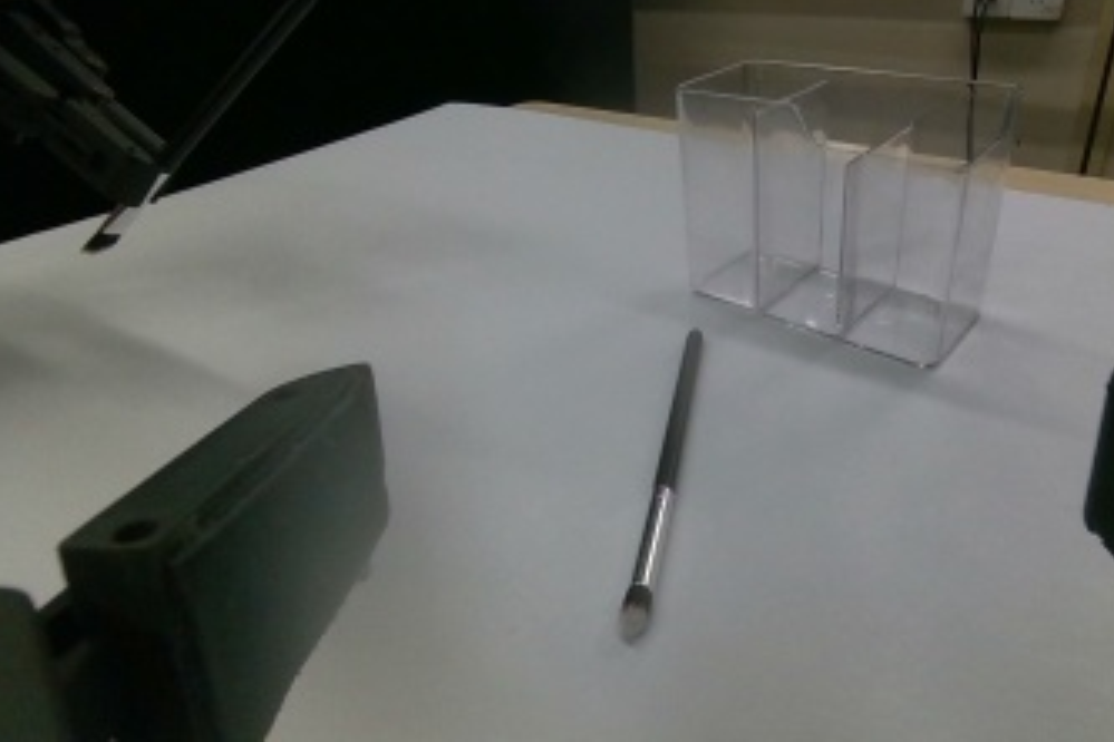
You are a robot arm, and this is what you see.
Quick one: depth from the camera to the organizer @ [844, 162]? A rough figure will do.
0.27 meters
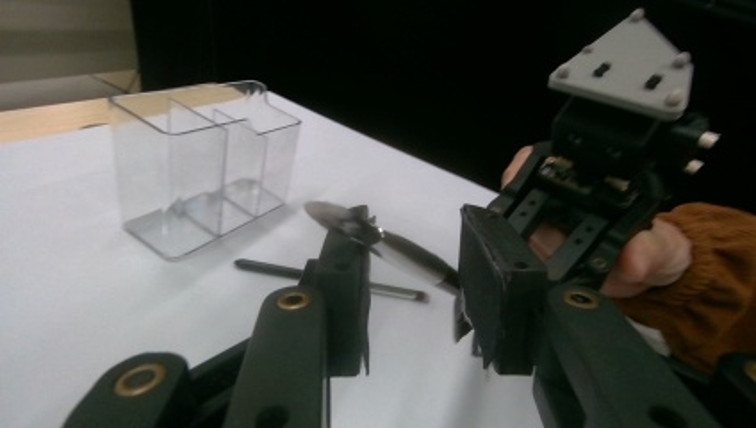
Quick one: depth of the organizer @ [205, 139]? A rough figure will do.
0.25 meters
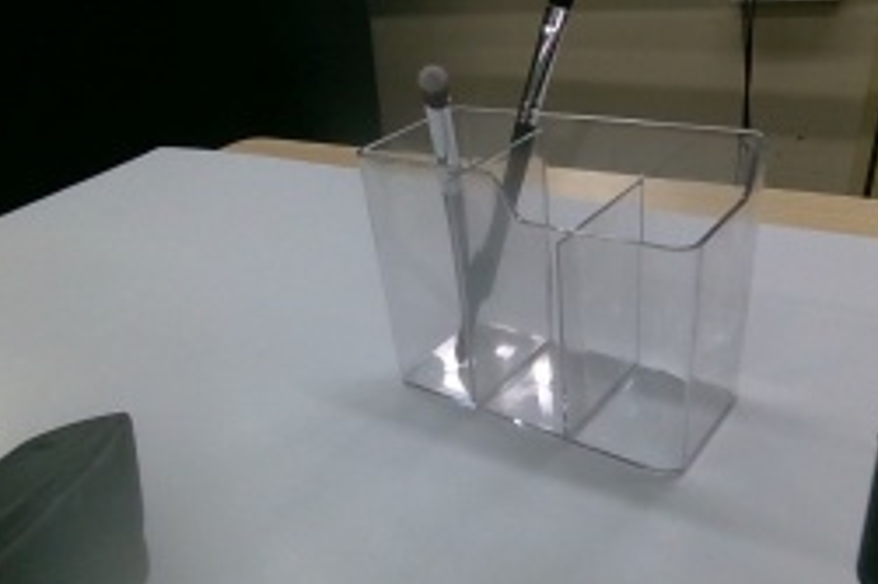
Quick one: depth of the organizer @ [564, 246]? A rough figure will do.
0.23 meters
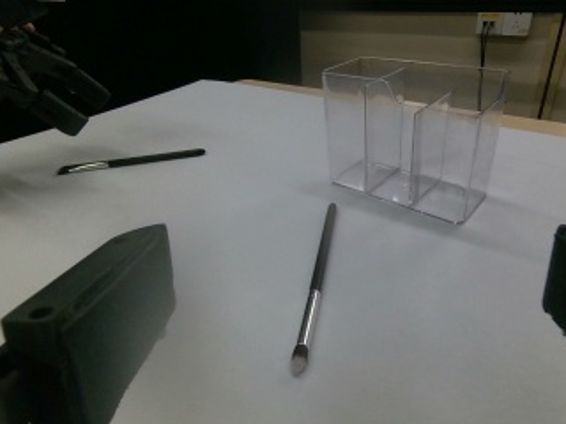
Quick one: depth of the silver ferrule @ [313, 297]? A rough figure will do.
0.23 meters
